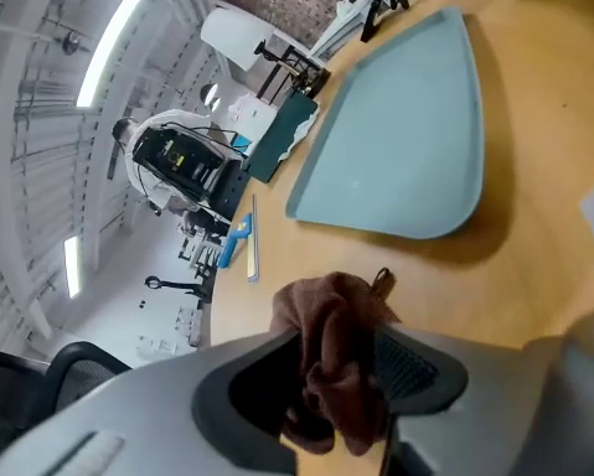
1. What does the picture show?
A gripper is at a wooden table with a crumpled brown cloth between its jaws, a blue-grey tray and a blue-handled tool nearby, and a person wearing a backpack-like device in the workshop behind.
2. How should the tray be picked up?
Grip it firmly by its raised rim and keep it level as you lift.
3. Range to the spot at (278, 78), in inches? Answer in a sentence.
The spot at (278, 78) sits about 99.7 in away.
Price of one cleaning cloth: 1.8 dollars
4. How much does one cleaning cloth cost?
One cleaning cloth costs 1.8 dollars.
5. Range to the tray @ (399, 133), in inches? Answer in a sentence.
It's about 6.5 in away.
